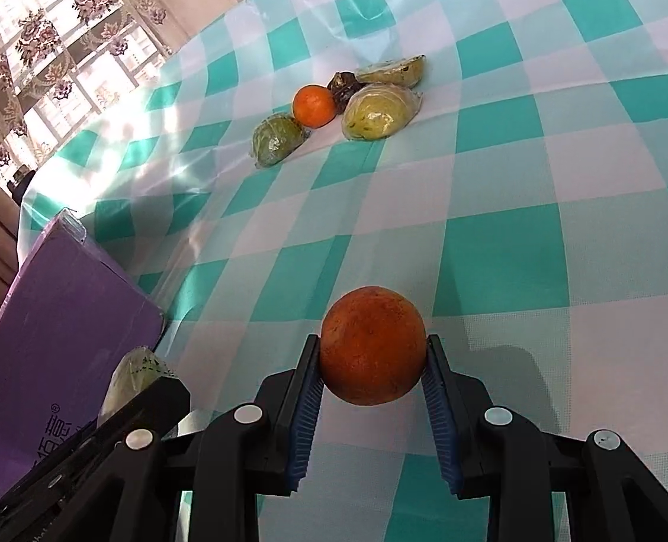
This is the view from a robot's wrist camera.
### Depth of pixel (x=564, y=23) from the viewer (inches)? No need to be exact. Just the number.
8

### Which one is more distant from the lens: pixel (x=265, y=29) or pixel (x=610, y=244)?
pixel (x=265, y=29)

### Please tell me the depth of pixel (x=479, y=454) as seen from the camera. [inches] No need to be exact. Just the number.
3

### How far back from the lens is pixel (x=145, y=131) (inches)? No need to be exact. Just the number.
18

### How far does the camera sit from pixel (x=421, y=89) (inches)? No need to be exact. Just the number.
11

